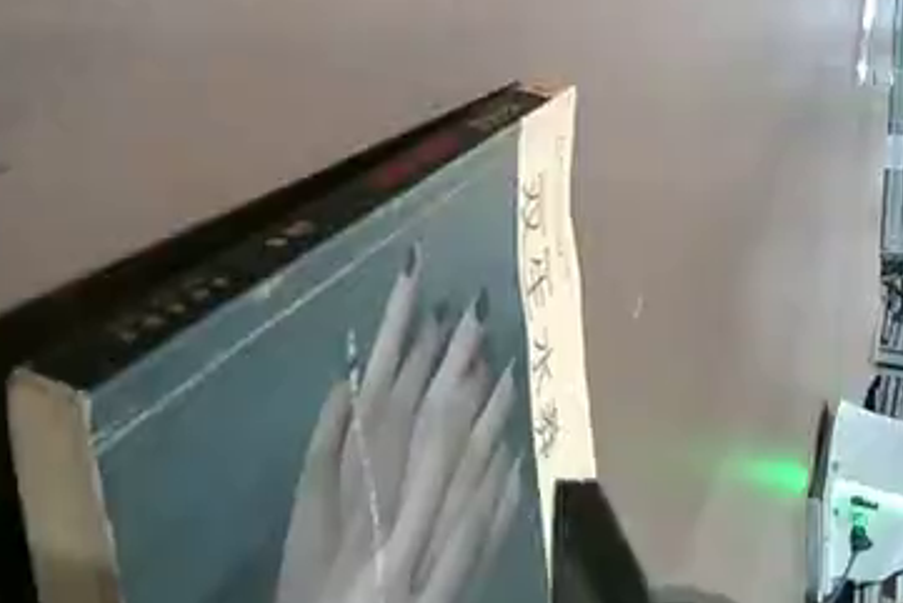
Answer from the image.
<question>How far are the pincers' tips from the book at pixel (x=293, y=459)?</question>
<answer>The fingertips are 0.9 cm from the book at pixel (x=293, y=459).</answer>
